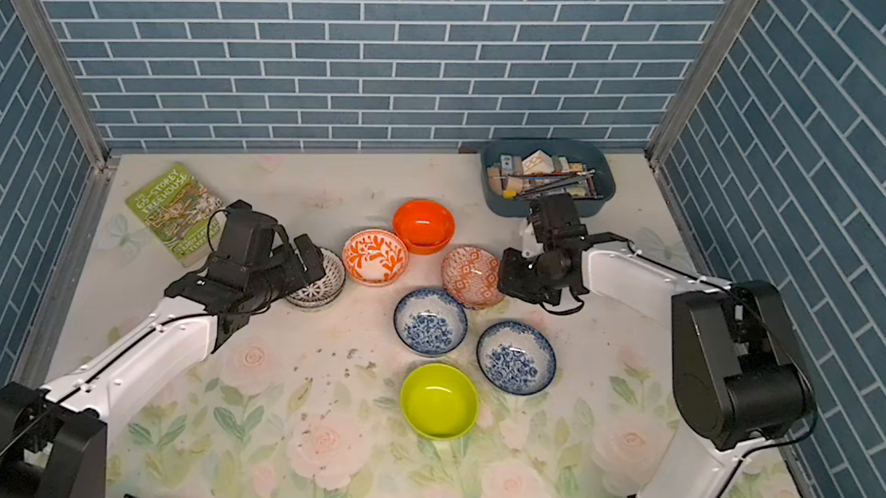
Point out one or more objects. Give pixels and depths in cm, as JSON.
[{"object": "plain orange bowl", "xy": [422, 226], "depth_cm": 108.6}, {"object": "lime green bowl", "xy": [441, 401], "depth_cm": 89.3}, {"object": "art supplies in bin", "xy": [539, 174], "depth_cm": 116.7}]
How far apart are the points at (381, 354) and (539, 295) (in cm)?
26.7
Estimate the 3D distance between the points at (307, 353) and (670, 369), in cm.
55.2
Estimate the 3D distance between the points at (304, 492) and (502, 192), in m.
0.64
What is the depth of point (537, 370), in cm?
90.9
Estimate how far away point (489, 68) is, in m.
1.11
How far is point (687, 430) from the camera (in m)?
0.56
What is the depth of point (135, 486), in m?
0.83
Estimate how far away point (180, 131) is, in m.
1.23
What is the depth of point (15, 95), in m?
0.97
